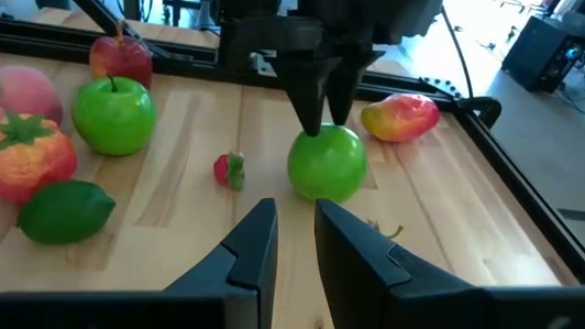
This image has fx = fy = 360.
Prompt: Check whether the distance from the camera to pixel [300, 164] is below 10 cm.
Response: no

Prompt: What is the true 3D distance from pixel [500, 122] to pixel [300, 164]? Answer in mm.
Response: I'd say 2572 mm.

